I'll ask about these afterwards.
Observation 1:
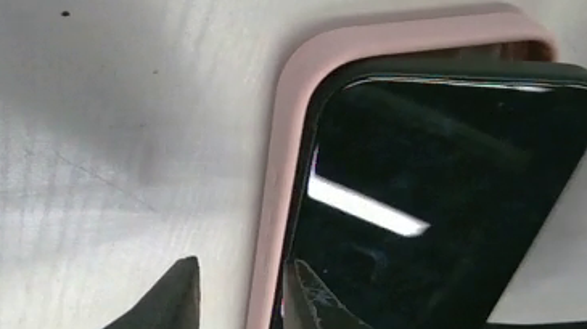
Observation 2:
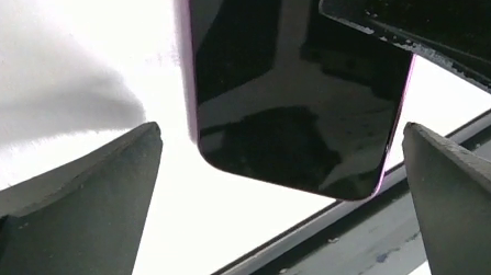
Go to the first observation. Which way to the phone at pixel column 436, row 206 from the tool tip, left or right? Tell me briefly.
Looks like right.
